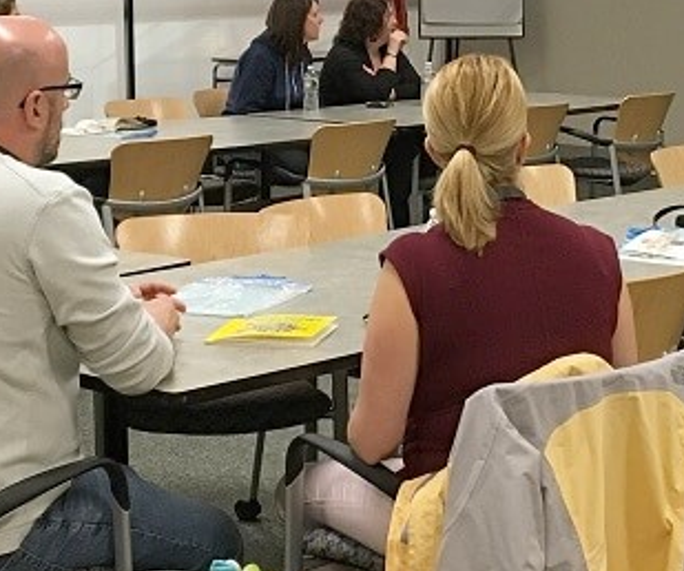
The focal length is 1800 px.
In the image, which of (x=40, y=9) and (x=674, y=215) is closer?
(x=674, y=215)

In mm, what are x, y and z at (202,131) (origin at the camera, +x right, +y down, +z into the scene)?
(-540, -597, 7066)

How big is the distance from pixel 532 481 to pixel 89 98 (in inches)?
322

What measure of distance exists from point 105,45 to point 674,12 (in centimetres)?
343

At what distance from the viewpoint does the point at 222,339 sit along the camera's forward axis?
3.10 m

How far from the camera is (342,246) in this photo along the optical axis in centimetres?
409

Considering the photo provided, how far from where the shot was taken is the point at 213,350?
9.97 ft

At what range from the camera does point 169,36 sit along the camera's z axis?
1061cm

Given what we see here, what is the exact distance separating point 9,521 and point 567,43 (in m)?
9.35

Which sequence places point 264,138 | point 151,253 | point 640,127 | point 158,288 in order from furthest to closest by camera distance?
point 640,127, point 264,138, point 151,253, point 158,288

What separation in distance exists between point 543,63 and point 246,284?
8.46 meters

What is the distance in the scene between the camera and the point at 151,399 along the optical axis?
2808mm

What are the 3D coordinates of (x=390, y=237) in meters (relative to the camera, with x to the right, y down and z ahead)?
(0.11, -0.11, 4.21)

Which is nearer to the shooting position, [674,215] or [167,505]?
[167,505]

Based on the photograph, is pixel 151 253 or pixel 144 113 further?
pixel 144 113

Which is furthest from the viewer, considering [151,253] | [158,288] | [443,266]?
[151,253]

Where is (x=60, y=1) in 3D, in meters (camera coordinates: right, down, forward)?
(-1.56, -1.58, 10.14)

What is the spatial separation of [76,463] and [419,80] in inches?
245

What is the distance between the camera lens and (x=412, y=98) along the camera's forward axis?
8.72 meters

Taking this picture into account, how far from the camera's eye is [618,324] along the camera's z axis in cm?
294

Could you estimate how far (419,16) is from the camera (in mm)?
11523

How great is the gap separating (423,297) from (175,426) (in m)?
0.83

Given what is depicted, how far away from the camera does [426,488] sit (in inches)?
99.7
